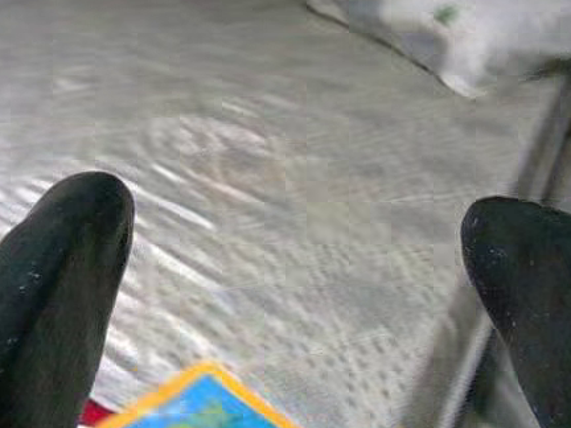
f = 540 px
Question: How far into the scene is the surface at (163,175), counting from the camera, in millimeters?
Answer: 731 mm

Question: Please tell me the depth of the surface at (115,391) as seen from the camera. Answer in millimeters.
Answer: 476 mm

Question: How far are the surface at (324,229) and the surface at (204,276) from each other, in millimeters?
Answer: 155 mm

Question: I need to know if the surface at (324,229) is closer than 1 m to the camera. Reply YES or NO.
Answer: YES

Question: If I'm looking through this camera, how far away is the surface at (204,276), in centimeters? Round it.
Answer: 58 cm

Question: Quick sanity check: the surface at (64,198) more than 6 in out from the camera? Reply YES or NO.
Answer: NO

